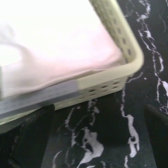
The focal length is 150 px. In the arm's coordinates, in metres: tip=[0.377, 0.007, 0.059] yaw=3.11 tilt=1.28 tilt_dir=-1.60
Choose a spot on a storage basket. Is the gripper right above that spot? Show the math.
Storage basket: at (131, 48)
Spot straight below the gripper: (99, 118)
Error right in the image ≈ 0.032 m
Error up in the image ≈ 0.050 m
Image right, in the arm's axes = (cos(yaw), sin(yaw)) = (cos(3.11), sin(3.11)) = (-1.000, 0.032)
Image up, in the arm's axes = (-sin(yaw), cos(yaw)) = (-0.032, -1.000)
Move = error right × image right + error up × image up = 0.032 × (-1.000, 0.032) + 0.050 × (-0.032, -1.000) = (-0.034, -0.049) m
New position = tip + move = (0.377, 0.007) + (-0.034, -0.049) = (0.343, -0.042) m
Length of the move = √((-0.034)² + (-0.049)²) = 0.060 m
Lined up (within 0.02 m)? 0.060 ≥ 0.02, so no
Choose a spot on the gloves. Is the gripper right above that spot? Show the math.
Gloves: at (58, 44)
Spot straight below the gripper: (99, 118)
Error right in the image ≈ -0.046 m
Error up in the image ≈ 0.069 m
Image right, in the arm's axes = (cos(yaw), sin(yaw)) = (cos(3.11), sin(3.11)) = (-1.000, 0.032)
Image up, in the arm's axes = (-sin(yaw), cos(yaw)) = (-0.032, -1.000)
Move = error right × image right + error up × image up = -0.046 × (-1.000, 0.032) + 0.069 × (-0.032, -1.000) = (0.044, -0.070) m
New position = tip + move = (0.377, 0.007) + (0.044, -0.070) = (0.421, -0.063) m
Length of the move = √(0.044² + (-0.070)²) = 0.083 m
Lined up (within 0.02 m)? 0.083 ≥ 0.02, so no
